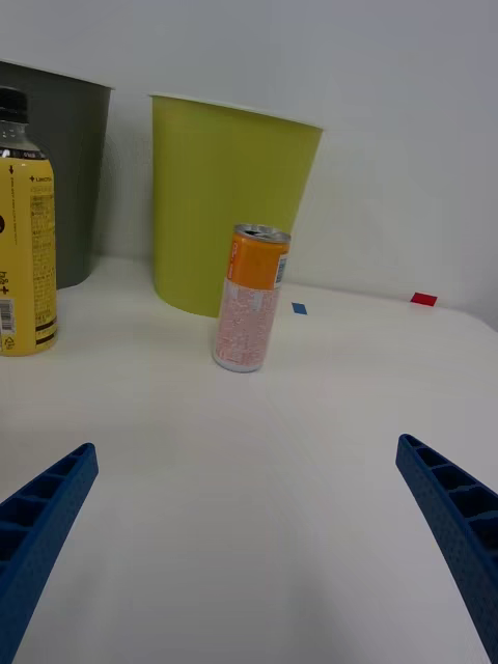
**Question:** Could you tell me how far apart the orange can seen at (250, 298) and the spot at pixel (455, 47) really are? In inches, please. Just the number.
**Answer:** 18

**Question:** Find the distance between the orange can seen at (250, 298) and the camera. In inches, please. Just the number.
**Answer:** 14

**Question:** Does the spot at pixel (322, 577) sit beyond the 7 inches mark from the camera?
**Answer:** yes

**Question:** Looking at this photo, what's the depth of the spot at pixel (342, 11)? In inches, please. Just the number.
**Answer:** 19

